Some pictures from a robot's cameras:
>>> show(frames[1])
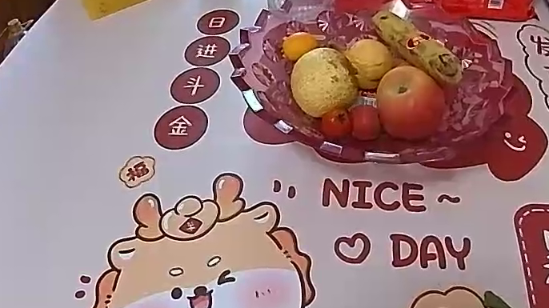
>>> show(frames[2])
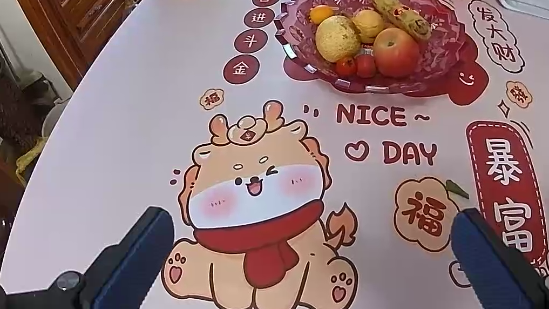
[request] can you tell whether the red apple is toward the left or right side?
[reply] right
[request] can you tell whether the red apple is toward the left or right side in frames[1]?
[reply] right
